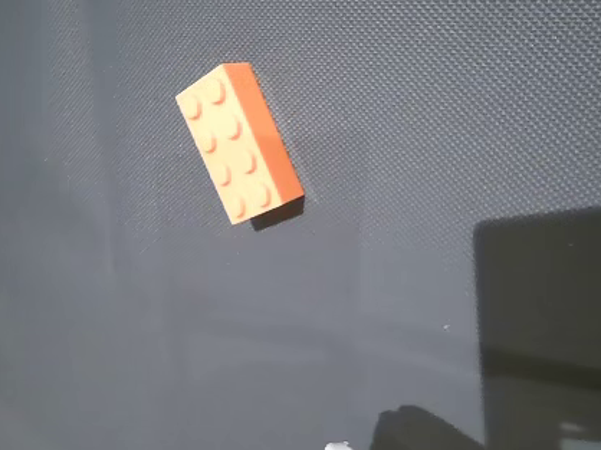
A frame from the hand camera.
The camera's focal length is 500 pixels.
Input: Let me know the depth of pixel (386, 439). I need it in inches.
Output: 5.2 inches
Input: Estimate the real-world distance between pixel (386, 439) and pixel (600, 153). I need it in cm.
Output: 8.4 centimeters
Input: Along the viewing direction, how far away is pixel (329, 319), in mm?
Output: 132 millimeters
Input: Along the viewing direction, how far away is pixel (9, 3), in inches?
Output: 6.8 inches
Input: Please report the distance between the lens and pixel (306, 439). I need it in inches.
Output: 5.8 inches
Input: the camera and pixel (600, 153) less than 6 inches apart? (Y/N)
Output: Y
